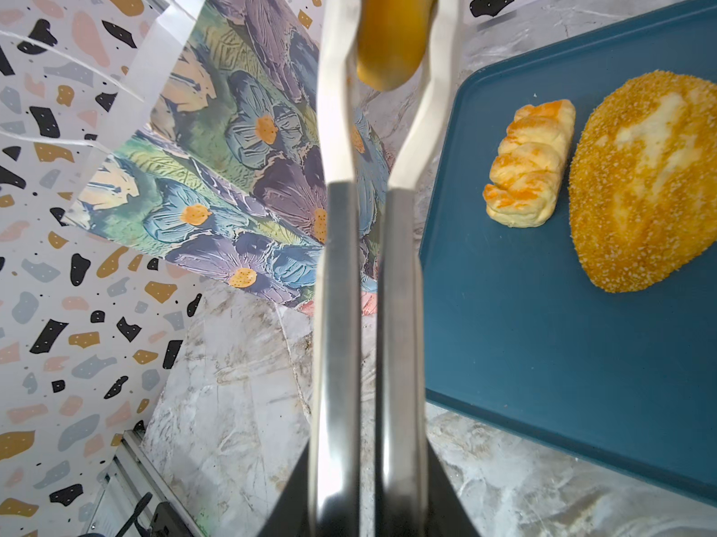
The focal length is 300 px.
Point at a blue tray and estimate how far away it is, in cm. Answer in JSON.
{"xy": [658, 380], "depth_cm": 20.6}
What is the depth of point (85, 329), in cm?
53.3
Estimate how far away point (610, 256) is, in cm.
21.9
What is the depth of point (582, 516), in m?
0.206
